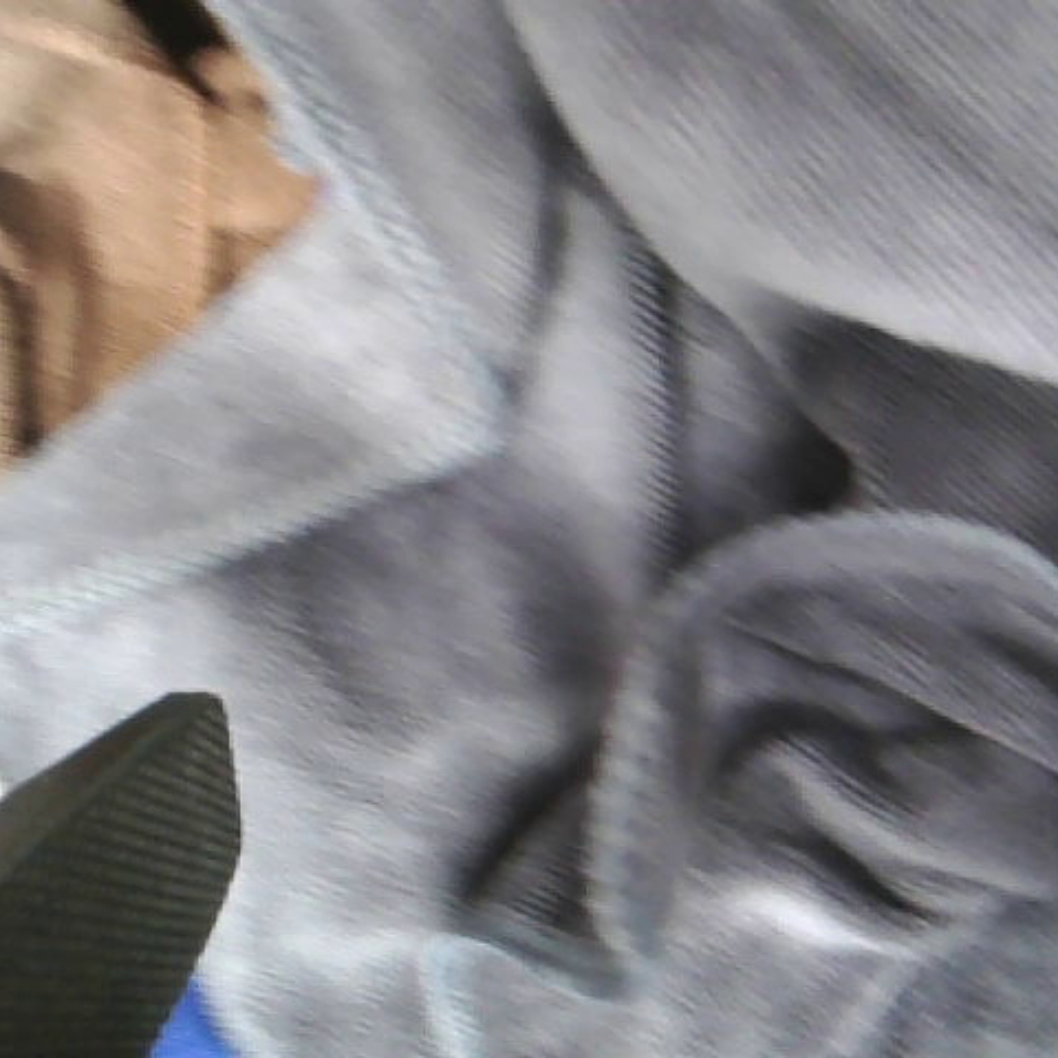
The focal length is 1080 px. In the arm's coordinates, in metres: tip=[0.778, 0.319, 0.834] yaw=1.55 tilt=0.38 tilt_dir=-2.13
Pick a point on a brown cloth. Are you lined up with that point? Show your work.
Brown cloth: pixel (124, 181)
Going straight down, the gripper lands at: (660, 767)
Error right in the image ≈ -0.103 m
Error up in the image ≈ 0.068 m
Image right, in the arm's axes = (cos(yaw), sin(yaw)) = (cos(1.55), sin(1.55)) = (0.021, 1.000)
Image up, in the arm's axes = (-sin(yaw), cos(yaw)) = (-1.000, 0.021)
Move = error right · image right + error up · image up = -0.103 · (0.021, 1.000) + 0.068 · (-1.000, 0.021) = (-0.070, -0.102) m
Target = tip + move = (0.778, 0.319) + (-0.070, -0.102) = (0.708, 0.217) m
Length of the move = √((-0.070)² + (-0.102)²) = 0.124 m
Lined up (within 0.02 m)? 0.124 ≥ 0.02, so no
